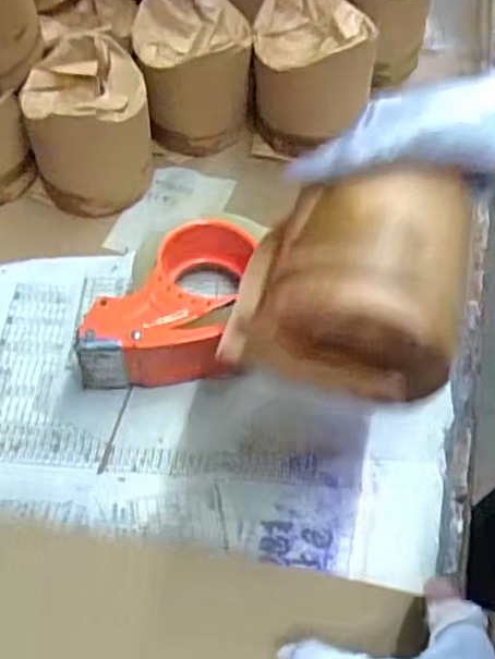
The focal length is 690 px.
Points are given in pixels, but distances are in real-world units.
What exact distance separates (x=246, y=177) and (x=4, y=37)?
241 millimetres

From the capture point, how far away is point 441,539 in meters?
0.47

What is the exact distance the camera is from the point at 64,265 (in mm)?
591

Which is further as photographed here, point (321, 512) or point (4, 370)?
point (4, 370)

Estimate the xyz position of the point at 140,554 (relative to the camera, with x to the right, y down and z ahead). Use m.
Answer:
(-0.063, 0.132, 0.400)

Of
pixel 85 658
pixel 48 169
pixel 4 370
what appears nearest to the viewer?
pixel 85 658

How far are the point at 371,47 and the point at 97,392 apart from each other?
1.187 ft

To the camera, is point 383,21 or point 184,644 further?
point 383,21

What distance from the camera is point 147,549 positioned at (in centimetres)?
40.2

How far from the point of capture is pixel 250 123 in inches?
26.05

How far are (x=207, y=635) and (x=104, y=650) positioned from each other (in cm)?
6.0

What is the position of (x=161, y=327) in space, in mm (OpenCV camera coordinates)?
(-60, -1, 484)

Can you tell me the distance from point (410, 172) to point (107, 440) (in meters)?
0.28

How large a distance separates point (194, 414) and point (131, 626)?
15.8 cm

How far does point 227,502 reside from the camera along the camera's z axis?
477mm

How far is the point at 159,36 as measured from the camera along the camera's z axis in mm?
621

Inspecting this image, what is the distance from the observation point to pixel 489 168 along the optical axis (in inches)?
14.81

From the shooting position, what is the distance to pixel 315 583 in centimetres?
41.0

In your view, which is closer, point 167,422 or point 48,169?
point 167,422

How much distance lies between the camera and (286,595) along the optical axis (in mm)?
407

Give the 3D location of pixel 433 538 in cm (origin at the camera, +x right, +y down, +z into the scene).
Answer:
(12.2, 13.8, 46.6)

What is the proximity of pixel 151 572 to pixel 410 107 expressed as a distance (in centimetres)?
29.7

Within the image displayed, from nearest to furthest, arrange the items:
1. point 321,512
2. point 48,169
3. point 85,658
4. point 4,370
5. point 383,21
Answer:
point 85,658, point 321,512, point 4,370, point 48,169, point 383,21
